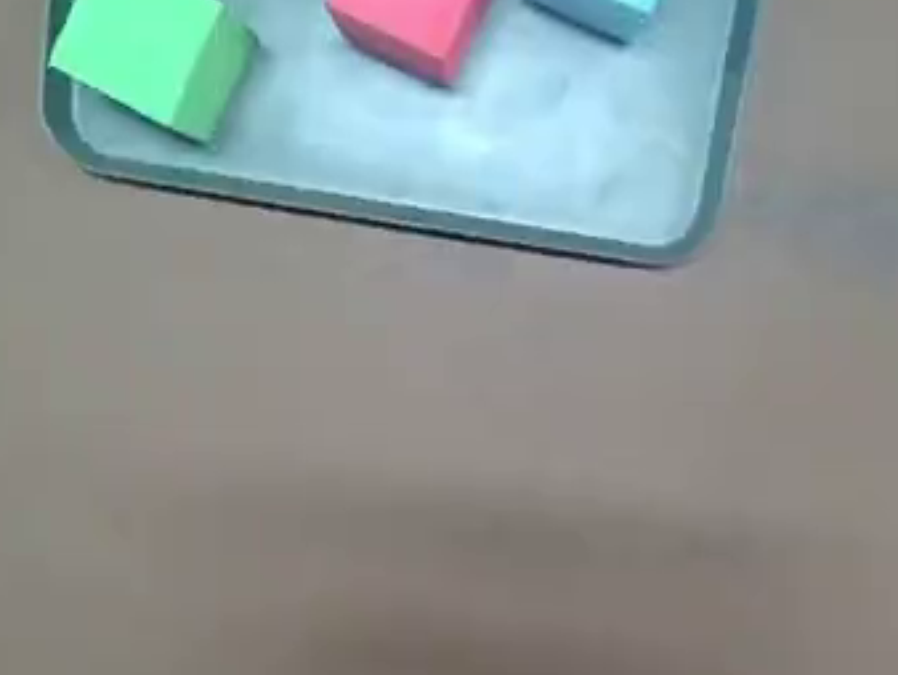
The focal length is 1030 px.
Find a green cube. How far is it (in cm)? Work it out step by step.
Location: (150, 41)
Opposite edges: (74, 2), (235, 85)
Apparent size = sqrt((235 - 74)^2 + (85 - 2)^2) = 181 px
Real size: about 8.0 cm
Depth = focal length * real size / apparent size = 1030 * 8.0 / 181 = 45.5 cm
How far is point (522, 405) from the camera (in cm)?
55.8
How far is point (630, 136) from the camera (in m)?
0.537
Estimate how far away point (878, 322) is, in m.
0.557
